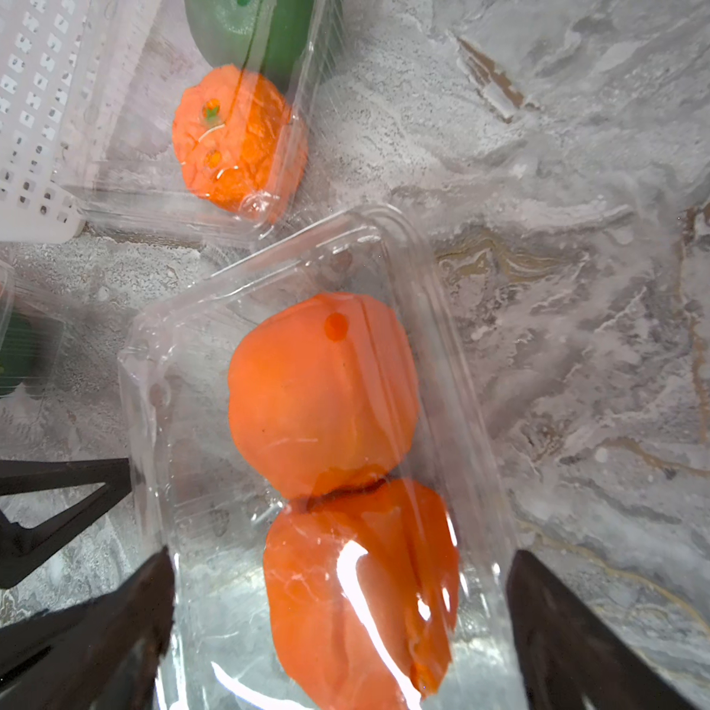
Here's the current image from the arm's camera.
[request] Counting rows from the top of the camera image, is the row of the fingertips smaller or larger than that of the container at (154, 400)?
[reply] larger
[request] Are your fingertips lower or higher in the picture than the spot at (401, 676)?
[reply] higher
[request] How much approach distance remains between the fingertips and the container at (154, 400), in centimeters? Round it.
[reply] 14
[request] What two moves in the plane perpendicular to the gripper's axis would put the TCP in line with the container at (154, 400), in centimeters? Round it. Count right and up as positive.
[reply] (-11, -5)
